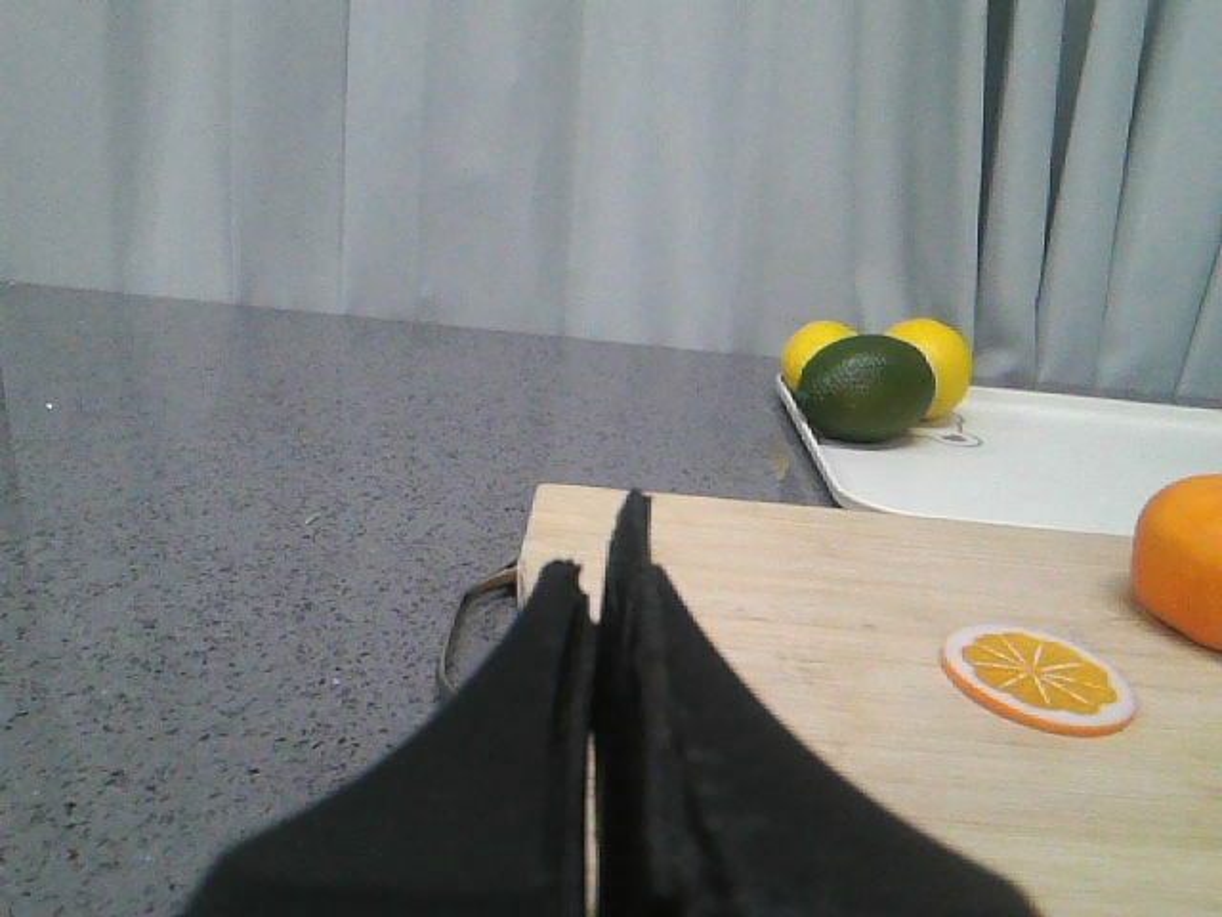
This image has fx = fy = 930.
Query: To hold on to the dark green lime with a single half-width crop, which side should I cut away, left or right?
a: right
b: left
Result: b
Query: If this photo were placed immediately to the right of another photo, would the dark green lime be closer to the join than to this photo's outer edge?
a: yes
b: no
Result: b
